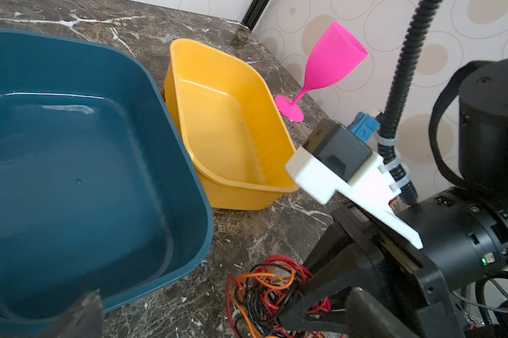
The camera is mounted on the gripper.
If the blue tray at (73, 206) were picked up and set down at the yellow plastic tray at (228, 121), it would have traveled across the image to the right.
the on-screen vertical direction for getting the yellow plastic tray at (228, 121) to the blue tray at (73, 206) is down
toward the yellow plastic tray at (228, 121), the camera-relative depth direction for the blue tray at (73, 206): farther
